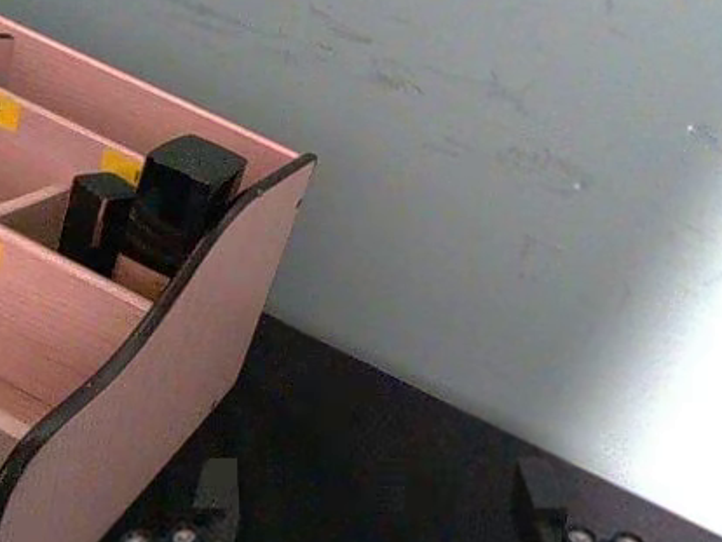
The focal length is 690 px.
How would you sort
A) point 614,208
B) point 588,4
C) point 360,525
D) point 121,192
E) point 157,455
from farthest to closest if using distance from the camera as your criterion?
point 614,208, point 588,4, point 360,525, point 157,455, point 121,192

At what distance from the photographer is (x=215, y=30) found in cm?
40.1

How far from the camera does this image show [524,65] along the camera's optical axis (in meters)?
0.364

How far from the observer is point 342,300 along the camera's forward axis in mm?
443

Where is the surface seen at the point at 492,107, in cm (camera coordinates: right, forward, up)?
(7.2, 37.6, 9.0)

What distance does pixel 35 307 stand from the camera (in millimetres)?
237

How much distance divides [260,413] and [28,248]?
0.550ft

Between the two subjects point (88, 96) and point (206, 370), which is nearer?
point (206, 370)

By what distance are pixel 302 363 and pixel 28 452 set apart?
245mm

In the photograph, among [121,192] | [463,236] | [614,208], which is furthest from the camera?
[463,236]

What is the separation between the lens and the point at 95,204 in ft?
0.802

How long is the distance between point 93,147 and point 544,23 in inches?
9.13

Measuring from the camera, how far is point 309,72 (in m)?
0.396

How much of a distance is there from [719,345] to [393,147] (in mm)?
216

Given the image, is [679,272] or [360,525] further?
[679,272]

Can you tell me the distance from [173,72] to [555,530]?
361 mm

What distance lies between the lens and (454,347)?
43.4cm

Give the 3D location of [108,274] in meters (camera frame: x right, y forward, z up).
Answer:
(-0.096, 0.258, -0.001)

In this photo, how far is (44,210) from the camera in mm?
276

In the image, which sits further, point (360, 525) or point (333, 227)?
point (333, 227)

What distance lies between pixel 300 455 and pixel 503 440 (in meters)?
0.138

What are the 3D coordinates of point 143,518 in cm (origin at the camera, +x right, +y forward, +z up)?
(-9.0, 28.4, -10.3)

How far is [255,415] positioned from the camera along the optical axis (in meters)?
0.360
